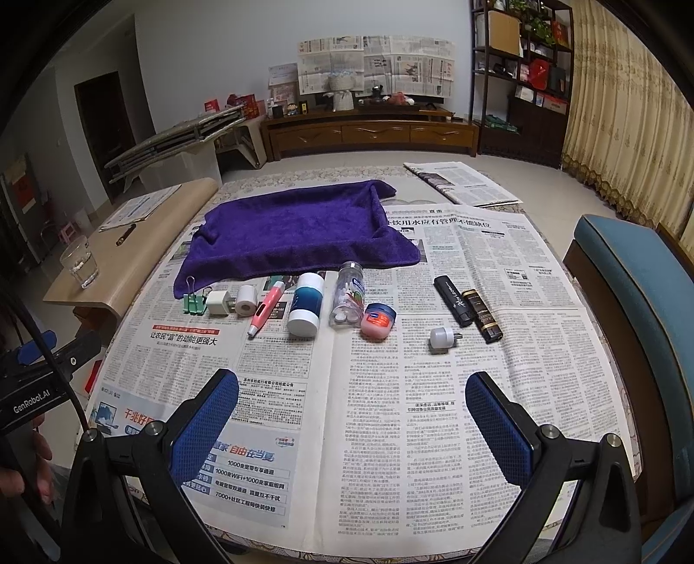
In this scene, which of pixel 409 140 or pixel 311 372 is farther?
pixel 409 140

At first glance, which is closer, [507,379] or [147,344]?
[507,379]

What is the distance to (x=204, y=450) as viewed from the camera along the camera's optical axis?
71 millimetres

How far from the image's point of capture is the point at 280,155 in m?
2.071

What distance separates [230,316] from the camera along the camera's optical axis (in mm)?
340

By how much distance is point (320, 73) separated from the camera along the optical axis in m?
1.620

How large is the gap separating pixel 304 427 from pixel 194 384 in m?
0.149

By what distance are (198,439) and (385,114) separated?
90.69 inches

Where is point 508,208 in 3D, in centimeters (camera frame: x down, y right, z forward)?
(-19.5, 34.6, 49.8)

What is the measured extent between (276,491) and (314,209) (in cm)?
47.3

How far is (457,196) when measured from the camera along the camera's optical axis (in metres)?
0.522

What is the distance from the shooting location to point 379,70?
5.268ft

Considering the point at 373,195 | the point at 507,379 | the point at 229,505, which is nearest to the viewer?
the point at 229,505

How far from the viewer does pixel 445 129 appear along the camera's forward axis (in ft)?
5.962

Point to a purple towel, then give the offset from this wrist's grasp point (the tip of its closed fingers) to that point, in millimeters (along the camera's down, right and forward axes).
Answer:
(295, 229), offset (-156, -103, 332)

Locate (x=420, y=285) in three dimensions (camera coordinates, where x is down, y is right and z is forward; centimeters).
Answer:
(-1.5, 9.3, 35.5)

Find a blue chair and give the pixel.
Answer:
(628, 277)

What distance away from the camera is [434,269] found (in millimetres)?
375

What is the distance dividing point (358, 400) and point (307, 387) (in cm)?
5.5
